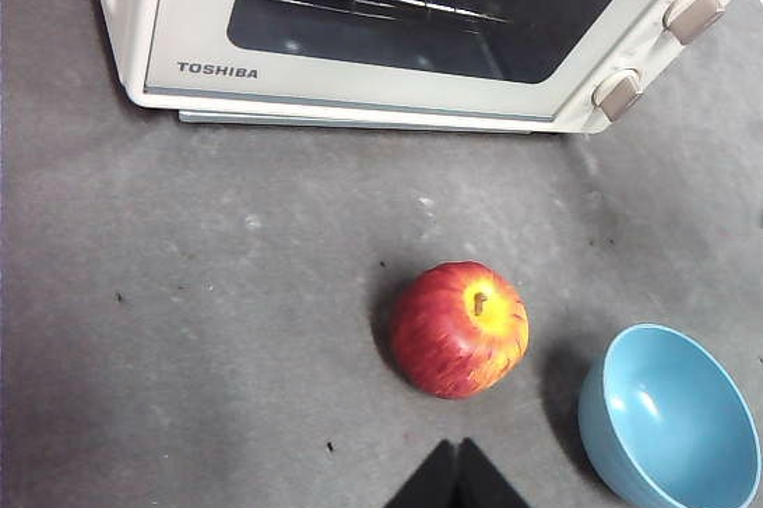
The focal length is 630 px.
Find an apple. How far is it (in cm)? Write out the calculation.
Pixel: (459, 328)
Edge pixels: (403, 372), (512, 285)
Size in the image = √((512 − 403)² + (372 − 285)²) = 139 px
Real size ≈ 7.7 cm
Distance from the camera = focal length × real size / size in the image = 630 × 7.7 / 139 = 34.9 cm
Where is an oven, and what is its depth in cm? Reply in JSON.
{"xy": [393, 23], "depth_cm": 35.2}
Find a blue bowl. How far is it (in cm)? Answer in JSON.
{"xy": [670, 422], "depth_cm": 43.1}
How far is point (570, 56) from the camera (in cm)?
43.4
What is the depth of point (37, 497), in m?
0.254
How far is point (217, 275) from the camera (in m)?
0.339
